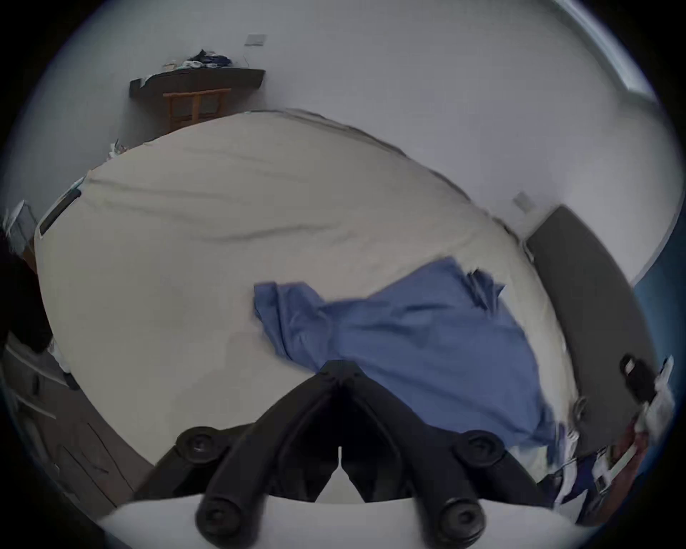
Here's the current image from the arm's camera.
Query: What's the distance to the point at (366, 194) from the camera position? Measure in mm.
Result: Somewhere near 500 mm.
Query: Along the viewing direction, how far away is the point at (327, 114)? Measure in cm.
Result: It's roughly 101.9 cm from the lens.
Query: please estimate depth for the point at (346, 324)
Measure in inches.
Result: I'd estimate 9.8 in.
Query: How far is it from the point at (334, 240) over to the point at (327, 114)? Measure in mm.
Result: I'd say 1172 mm.
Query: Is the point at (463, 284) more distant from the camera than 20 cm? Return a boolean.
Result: true
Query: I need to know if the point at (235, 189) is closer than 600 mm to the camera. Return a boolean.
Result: true
